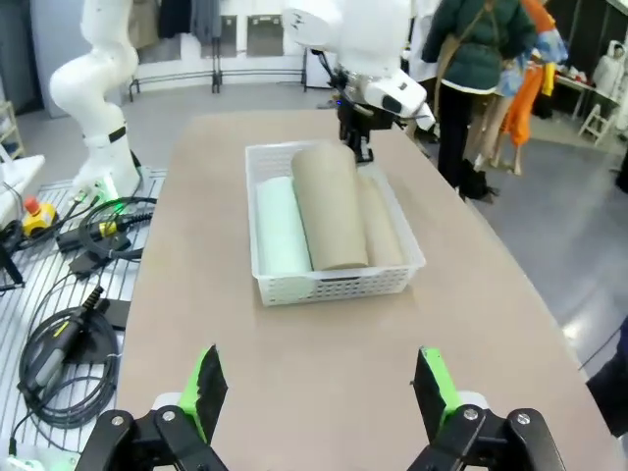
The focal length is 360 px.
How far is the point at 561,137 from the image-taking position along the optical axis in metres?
3.552

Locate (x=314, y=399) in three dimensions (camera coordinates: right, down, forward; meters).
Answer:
(-0.001, 0.163, 0.363)

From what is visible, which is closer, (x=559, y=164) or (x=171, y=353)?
(x=171, y=353)

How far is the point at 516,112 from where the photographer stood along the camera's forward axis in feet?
7.468

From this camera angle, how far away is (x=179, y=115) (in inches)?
118.94

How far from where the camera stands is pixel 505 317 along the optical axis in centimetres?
45.8

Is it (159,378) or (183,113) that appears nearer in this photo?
(159,378)

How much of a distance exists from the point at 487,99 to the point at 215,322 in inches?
83.07

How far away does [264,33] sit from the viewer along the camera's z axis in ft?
10.775

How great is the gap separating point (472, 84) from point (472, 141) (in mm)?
594

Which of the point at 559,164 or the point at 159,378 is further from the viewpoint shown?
the point at 559,164

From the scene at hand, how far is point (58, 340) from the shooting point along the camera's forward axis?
469 millimetres

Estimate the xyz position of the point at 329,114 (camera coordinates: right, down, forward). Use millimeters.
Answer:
(38, -384, 963)

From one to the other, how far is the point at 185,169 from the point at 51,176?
98.17 inches

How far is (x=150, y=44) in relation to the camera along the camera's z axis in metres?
3.101

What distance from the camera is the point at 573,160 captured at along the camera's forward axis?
121.52 inches

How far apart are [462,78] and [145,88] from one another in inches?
133.82

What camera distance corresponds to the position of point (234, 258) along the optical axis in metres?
0.514

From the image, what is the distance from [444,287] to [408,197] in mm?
231

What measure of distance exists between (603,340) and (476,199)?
1.274 meters

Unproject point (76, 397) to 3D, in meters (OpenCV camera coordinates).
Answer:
(-0.392, 0.243, 0.452)

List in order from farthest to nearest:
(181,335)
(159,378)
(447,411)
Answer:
(181,335), (159,378), (447,411)

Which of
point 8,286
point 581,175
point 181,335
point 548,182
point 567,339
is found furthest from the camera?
point 581,175
